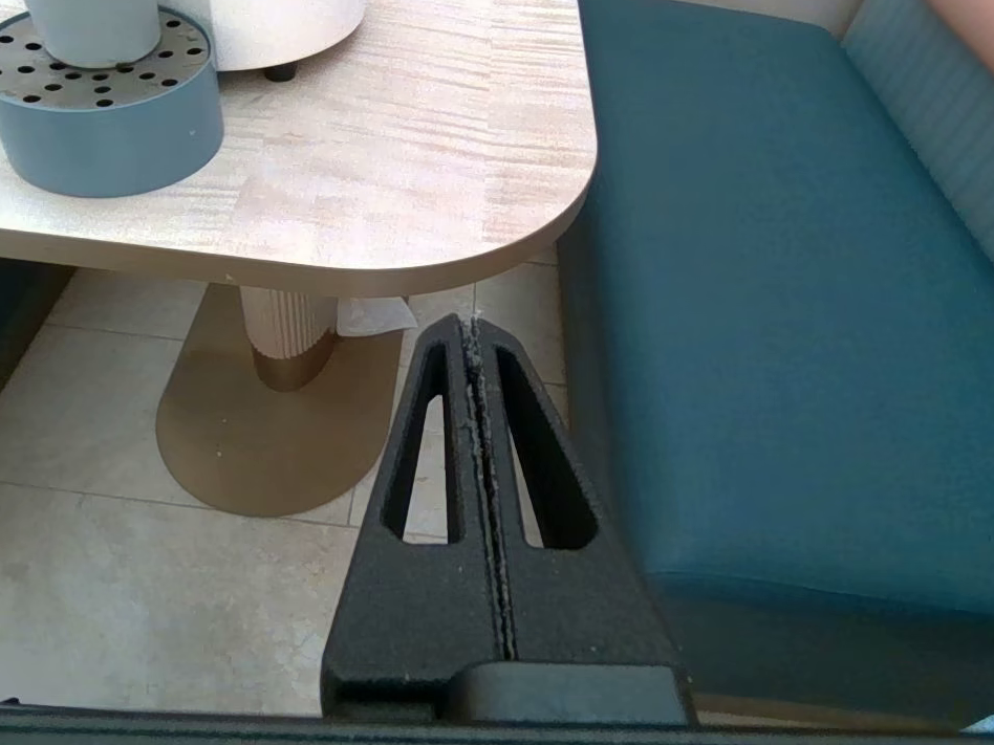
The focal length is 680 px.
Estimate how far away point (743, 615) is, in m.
0.625
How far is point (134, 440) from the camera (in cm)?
112.3
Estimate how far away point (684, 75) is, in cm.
111.5
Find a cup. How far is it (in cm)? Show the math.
Location: (91, 23)
Opposite edges: (36, 29), (160, 29)
Span in the image = 160 - 36 = 124 px
Actual span: about 6.1 cm
Depth = focal length * actual span / span in the image = 680 * 6.1 / 124 = 33.5 cm
